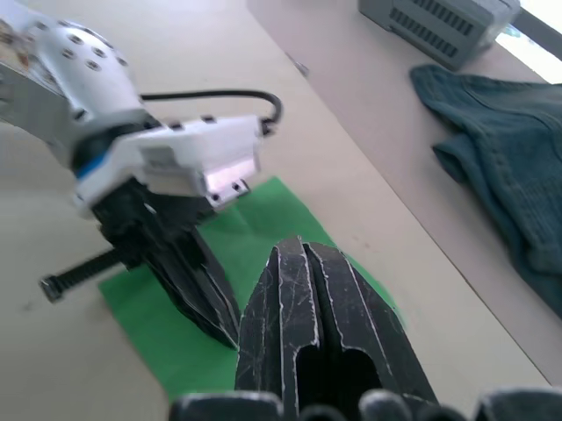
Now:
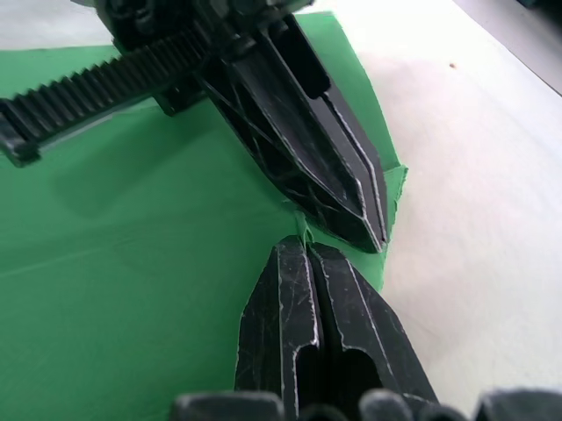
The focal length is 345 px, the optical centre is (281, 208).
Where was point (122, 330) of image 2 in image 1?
out of view
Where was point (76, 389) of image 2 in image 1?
out of view
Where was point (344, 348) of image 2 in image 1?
on the gripper
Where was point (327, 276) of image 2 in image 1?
on the gripper
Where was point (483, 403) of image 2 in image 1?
on the gripper
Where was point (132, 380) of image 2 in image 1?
out of view
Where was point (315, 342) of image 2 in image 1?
on the gripper
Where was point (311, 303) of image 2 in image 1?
on the gripper
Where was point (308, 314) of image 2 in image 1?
on the gripper
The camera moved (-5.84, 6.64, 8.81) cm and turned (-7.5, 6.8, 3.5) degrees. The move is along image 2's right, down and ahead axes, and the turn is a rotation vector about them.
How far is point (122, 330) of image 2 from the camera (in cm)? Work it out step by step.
In image 1: out of view, so can't triangulate
Depth by eye ≈ 8.6 cm
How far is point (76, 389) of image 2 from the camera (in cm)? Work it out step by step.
In image 1: out of view, so can't triangulate
Depth by eye ≈ 7.8 cm
